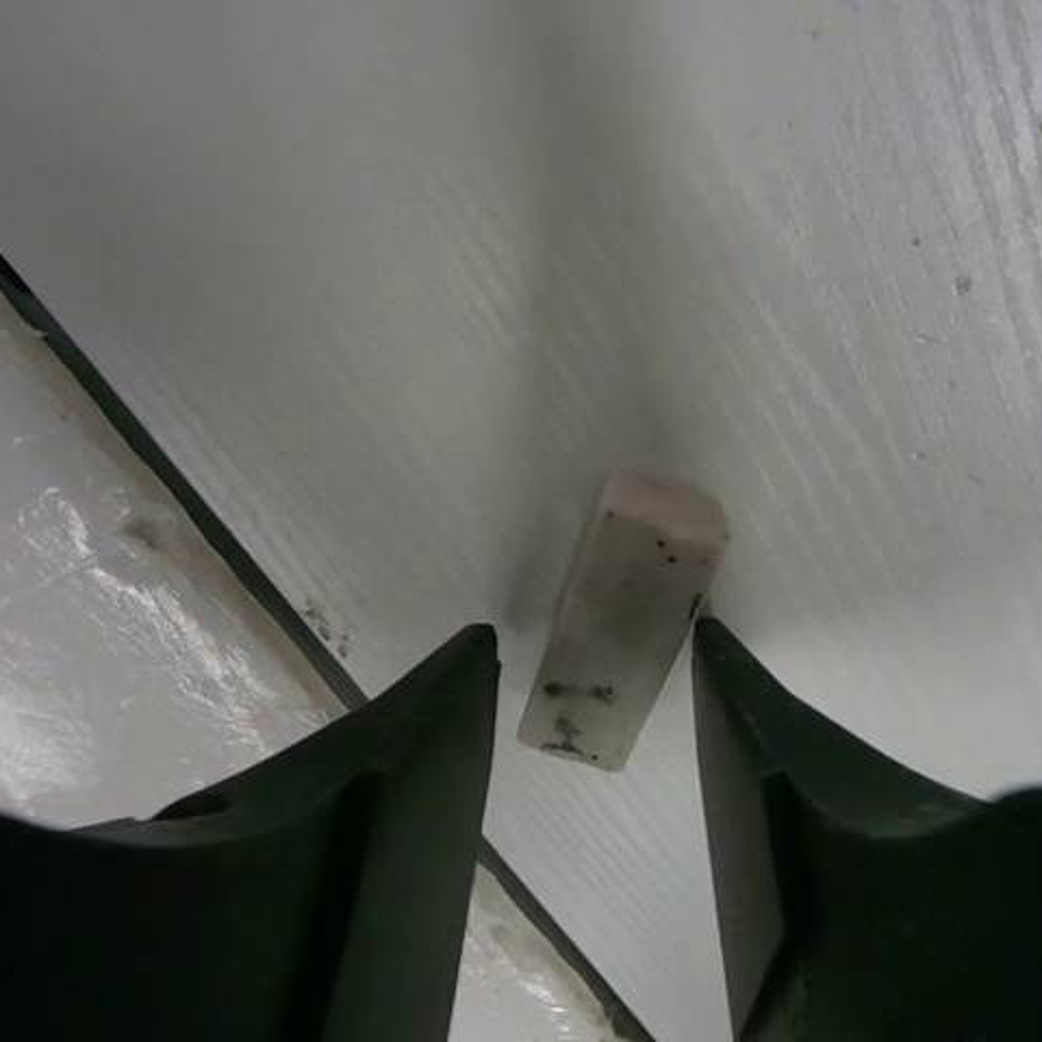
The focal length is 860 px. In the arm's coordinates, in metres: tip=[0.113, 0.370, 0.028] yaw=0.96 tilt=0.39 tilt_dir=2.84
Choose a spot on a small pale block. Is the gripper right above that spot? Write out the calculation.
Small pale block: pixel (656, 537)
Spot straight below the gripper: (595, 638)
Error right in the image ~ 0.012 m
Error up in the image ~ 0.025 m
Image right, in the arm's axes = (cos(yaw), sin(yaw)) = (cos(0.96), sin(0.96)) = (0.574, 0.819)
Image up, in the arm's axes = (-sin(yaw), cos(yaw)) = (-0.819, 0.574)
Move = error right * image right + error up * image up = 0.012 * (0.574, 0.819) + 0.025 * (-0.819, 0.574) = (-0.014, 0.024) m
Target = tip + move = (0.113, 0.370) + (-0.014, 0.024) = (0.099, 0.394) m
Distance to move = sqrt((-0.014)**2 + 0.024**2) = 0.028 m
Lined up (within 0.02 m)? 0.028 >= 0.02, so no
